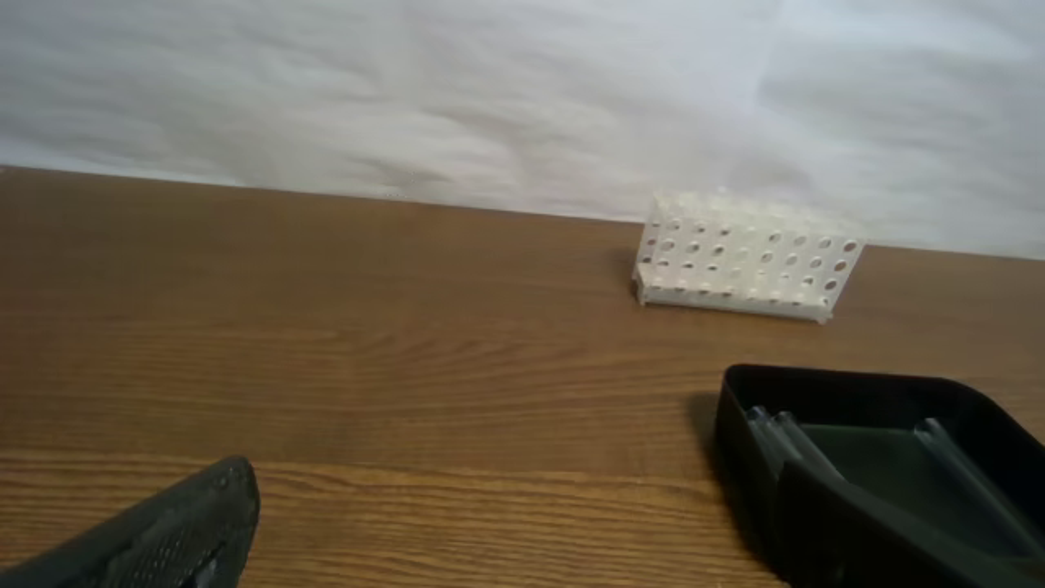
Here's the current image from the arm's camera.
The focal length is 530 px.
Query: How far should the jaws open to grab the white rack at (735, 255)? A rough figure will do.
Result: Around 10 centimeters across.
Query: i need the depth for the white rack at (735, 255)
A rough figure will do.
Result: 46 centimeters from the camera.
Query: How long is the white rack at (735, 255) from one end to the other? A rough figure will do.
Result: My estimate is 19 centimeters.
